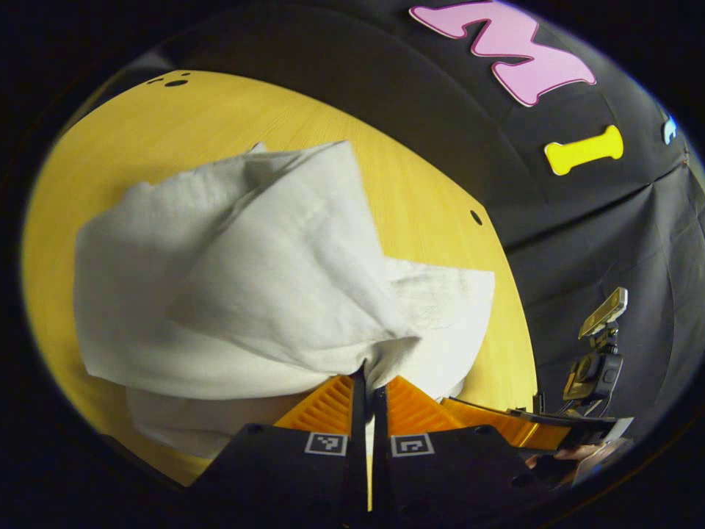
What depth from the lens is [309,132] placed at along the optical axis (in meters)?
0.338

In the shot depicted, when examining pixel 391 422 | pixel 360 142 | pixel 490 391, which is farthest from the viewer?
pixel 360 142

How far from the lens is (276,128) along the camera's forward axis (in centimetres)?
29.8

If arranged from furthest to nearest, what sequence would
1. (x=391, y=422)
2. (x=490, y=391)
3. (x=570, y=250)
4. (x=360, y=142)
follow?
(x=570, y=250) → (x=360, y=142) → (x=490, y=391) → (x=391, y=422)

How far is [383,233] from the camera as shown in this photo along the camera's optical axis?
0.309 m

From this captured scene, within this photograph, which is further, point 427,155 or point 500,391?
point 427,155

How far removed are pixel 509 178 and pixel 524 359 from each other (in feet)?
1.870

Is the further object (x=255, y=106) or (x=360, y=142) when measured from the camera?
(x=360, y=142)

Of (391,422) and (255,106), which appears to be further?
(255,106)

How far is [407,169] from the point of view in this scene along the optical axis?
473 millimetres

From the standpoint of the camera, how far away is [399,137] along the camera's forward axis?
496 millimetres

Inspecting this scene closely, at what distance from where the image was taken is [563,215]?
0.604m

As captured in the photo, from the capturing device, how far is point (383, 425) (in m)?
0.074

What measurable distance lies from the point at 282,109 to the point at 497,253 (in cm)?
67.3

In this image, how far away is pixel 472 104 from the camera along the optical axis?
0.338 m

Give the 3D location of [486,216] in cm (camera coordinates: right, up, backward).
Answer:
(46.0, 19.3, -70.3)

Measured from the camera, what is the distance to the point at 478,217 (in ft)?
2.033

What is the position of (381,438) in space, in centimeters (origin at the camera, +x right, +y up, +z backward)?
(0.9, -7.4, -6.5)

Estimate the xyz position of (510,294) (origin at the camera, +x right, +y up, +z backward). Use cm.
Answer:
(41.5, -8.9, -51.4)

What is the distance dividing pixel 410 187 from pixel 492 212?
1.583ft

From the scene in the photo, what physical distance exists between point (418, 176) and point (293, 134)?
0.988ft

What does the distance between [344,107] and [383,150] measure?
0.161 metres

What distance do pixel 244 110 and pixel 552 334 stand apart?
4.057 ft
